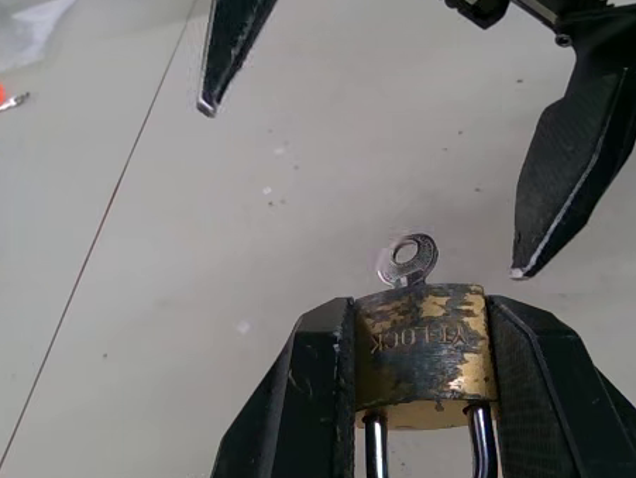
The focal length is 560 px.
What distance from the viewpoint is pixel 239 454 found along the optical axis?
64mm

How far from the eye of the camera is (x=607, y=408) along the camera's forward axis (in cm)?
6.1

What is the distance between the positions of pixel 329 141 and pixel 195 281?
0.361 ft

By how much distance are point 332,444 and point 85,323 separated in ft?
0.768

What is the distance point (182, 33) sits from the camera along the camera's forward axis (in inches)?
19.19

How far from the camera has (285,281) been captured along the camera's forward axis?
24.9 cm

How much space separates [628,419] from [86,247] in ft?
0.969

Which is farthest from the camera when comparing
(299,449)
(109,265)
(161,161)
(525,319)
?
(161,161)

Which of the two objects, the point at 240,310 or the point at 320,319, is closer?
the point at 320,319

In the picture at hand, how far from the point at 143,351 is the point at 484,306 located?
0.614ft

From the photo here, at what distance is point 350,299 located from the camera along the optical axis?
9.8 cm

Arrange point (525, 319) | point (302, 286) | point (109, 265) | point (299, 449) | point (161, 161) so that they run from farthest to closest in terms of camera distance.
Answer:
point (161, 161) > point (109, 265) > point (302, 286) > point (525, 319) > point (299, 449)

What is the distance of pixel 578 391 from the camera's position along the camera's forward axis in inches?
2.49

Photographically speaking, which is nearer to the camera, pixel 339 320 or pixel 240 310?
pixel 339 320

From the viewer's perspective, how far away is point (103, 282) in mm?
285

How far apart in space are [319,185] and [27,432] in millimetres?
170

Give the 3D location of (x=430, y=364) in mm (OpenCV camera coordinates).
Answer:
(18, 20, 86)

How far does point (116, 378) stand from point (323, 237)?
10.8cm

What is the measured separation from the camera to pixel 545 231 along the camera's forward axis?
0.114 meters

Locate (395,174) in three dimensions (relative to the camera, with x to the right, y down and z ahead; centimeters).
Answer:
(3.9, -3.2, 28.1)

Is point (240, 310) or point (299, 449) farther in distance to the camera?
point (240, 310)

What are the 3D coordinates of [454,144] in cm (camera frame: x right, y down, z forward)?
(7.0, -4.8, 28.3)

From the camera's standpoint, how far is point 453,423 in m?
0.094
